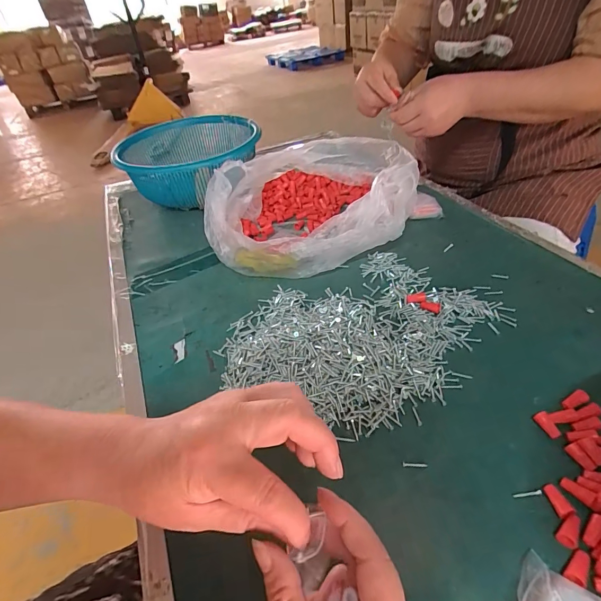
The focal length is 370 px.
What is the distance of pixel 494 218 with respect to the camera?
63.2 cm

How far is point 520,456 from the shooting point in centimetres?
31.8

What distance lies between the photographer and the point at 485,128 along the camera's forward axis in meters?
0.702

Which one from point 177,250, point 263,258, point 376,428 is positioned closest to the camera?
point 376,428

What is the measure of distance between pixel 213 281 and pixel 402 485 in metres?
0.381

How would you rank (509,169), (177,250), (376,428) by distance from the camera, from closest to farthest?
(376,428) → (177,250) → (509,169)

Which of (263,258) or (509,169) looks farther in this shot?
(509,169)

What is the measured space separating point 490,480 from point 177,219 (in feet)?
2.152

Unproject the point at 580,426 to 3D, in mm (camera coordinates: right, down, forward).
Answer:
(247, 112, 329)

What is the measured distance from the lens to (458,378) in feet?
1.258

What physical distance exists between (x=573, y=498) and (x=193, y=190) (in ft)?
2.297

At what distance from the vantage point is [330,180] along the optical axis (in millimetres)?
736

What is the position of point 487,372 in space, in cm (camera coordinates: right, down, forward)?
(19.5, 7.5, 38.9)

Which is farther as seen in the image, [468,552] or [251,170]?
[251,170]

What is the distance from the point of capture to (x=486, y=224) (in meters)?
0.606

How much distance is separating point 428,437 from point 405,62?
89.1 cm

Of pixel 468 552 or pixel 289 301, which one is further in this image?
pixel 289 301

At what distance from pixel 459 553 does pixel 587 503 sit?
10.7 cm

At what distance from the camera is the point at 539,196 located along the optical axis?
0.685 metres

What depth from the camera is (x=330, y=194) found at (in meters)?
0.709

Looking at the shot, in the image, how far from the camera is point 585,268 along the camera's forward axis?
511 millimetres

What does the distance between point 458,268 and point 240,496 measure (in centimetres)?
44.4

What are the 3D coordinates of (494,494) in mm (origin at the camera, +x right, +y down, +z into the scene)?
(155, 155, 298)
